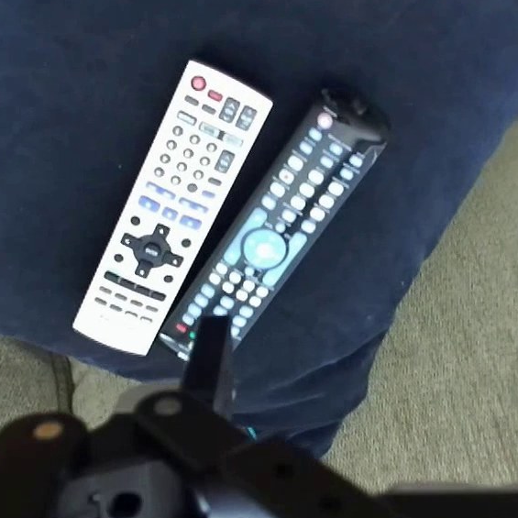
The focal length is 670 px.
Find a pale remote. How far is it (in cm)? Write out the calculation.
Pixel: (209, 127)
Endpoints: (130, 193), (208, 230)
Apparent size = √((208 − 130)² + (230 − 193)²) = 86 px
Actual size ≈ 5.0 cm
Distance = focal length × actual size ÷ apparent size = 670 × 5.0 ÷ 86 = 39.0 cm
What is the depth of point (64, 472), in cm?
9.8
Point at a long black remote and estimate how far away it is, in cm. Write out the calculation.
Pixel: (336, 146)
Endpoints: (243, 208), (306, 251)
Apparent size = √((306 − 243)² + (251 − 208)²) = 76 px
Actual size ≈ 4.7 cm
Distance = focal length × actual size ÷ apparent size = 670 × 4.7 ÷ 76 = 41.4 cm
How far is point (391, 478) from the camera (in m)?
0.555
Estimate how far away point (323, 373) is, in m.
0.500
